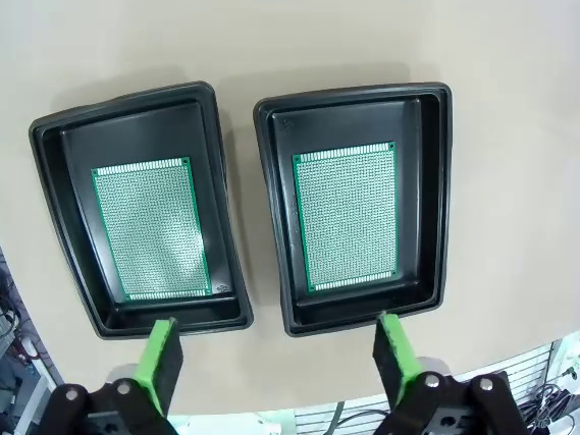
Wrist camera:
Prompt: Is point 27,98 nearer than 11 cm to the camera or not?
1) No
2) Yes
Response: 1

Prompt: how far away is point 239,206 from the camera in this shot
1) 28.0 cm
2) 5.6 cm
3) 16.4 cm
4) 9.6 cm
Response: 1

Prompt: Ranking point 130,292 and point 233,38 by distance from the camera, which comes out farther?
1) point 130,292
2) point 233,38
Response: 1

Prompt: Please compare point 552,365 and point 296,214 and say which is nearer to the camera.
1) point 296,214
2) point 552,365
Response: 1

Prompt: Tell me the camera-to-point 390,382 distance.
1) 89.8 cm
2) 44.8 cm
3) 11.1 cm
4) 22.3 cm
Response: 3

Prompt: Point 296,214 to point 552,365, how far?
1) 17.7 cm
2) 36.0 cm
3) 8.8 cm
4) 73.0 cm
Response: 4

